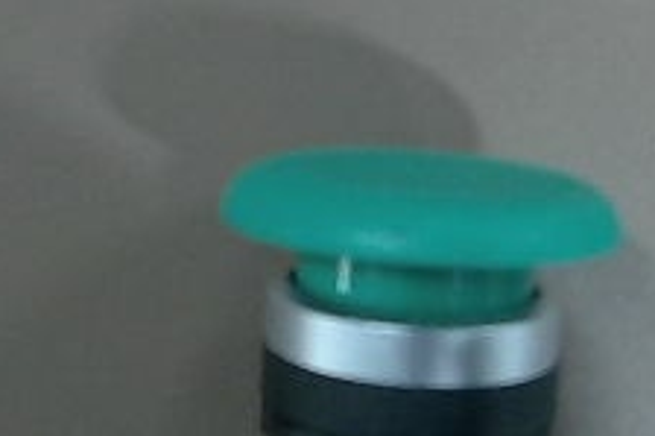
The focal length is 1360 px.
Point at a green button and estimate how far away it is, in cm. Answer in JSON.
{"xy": [404, 235], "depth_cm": 12.4}
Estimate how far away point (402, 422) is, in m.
0.126
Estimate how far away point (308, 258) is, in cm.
13.1
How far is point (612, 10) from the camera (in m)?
0.157
